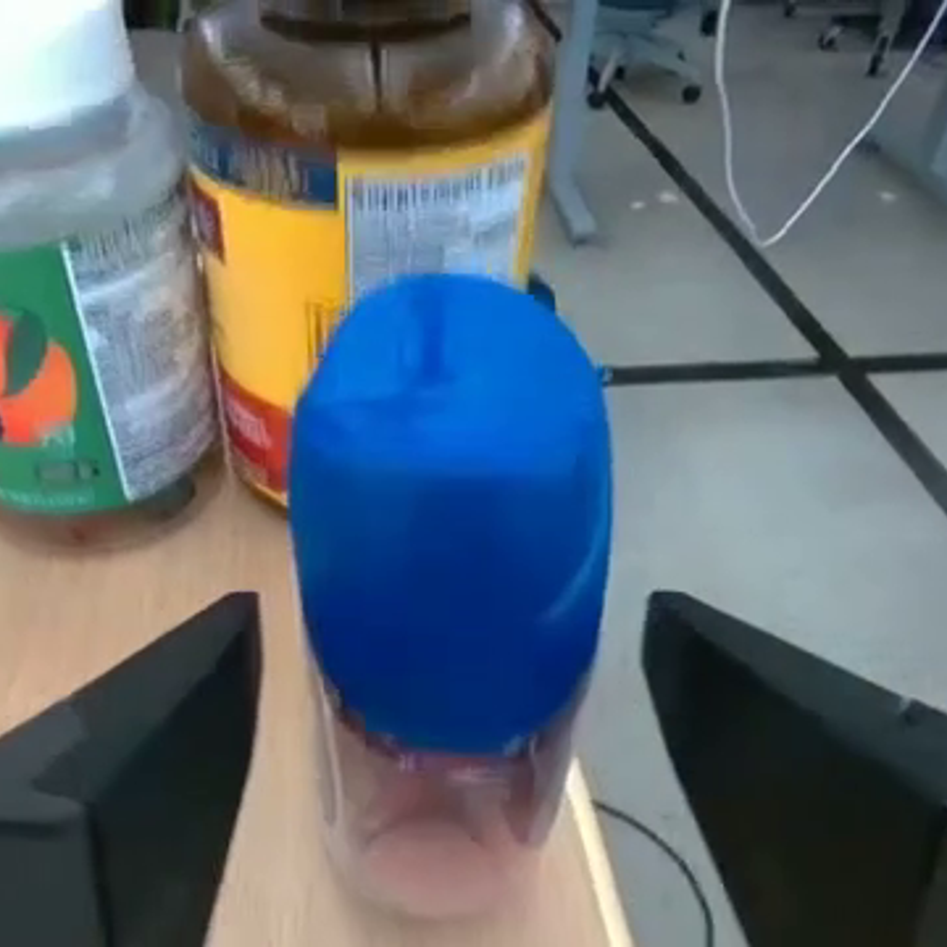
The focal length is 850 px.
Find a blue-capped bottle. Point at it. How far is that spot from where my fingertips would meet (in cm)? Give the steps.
Where the fingertips would meet: at (451, 623), depth: about 10.9 cm
Blue-capped bottle: at (445, 530), depth: about 8.6 cm
Forward = object depth - fingertip depth = 8.6 - 10.9 = -2.3 cm
Right of the fingertips: about -0.3 cm
Down from the fingertips: about -1.3 cm
Straight-line distance = sqrt(forward^2 + right^2 + down^2) = sqrt((-2.3)^2 + (-0.3)^2 + (-1.3)^2) = 2.7 cm
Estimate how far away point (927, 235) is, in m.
2.283
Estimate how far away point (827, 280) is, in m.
2.101
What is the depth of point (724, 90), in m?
3.121
